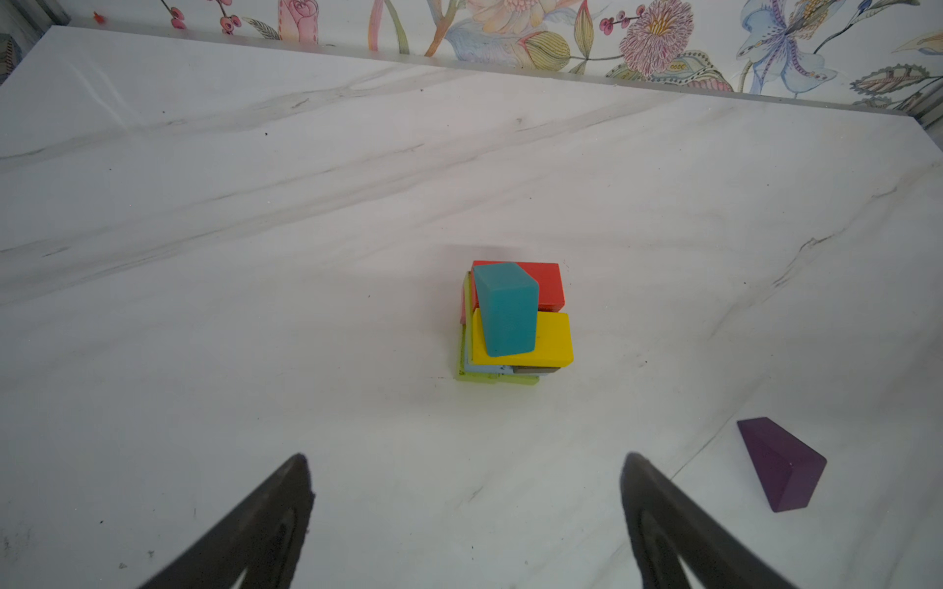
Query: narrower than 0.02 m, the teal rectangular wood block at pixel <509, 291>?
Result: no
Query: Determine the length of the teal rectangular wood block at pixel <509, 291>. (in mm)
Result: ~53 mm
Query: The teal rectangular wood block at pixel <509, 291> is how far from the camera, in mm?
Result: ~191 mm
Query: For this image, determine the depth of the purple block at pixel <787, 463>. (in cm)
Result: ~22 cm
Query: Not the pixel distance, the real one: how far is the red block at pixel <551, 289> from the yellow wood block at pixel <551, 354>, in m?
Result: ~0.04 m
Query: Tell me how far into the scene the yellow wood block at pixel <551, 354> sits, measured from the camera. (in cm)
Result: ~20 cm
